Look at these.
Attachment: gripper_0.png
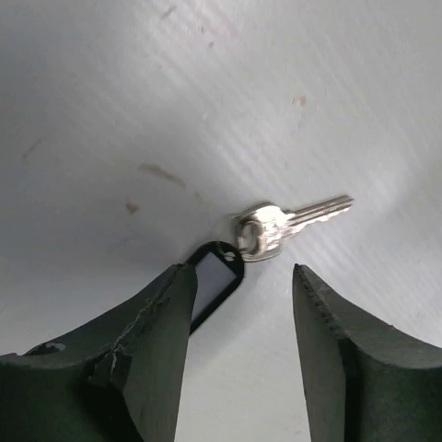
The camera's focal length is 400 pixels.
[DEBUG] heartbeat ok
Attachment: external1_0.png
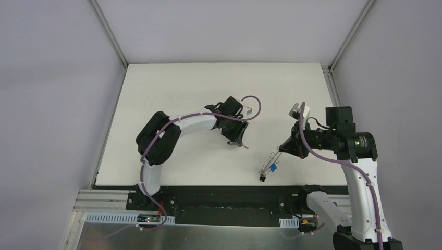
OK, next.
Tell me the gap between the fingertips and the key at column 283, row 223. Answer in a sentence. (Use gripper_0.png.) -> Distance is 2.8 centimetres.
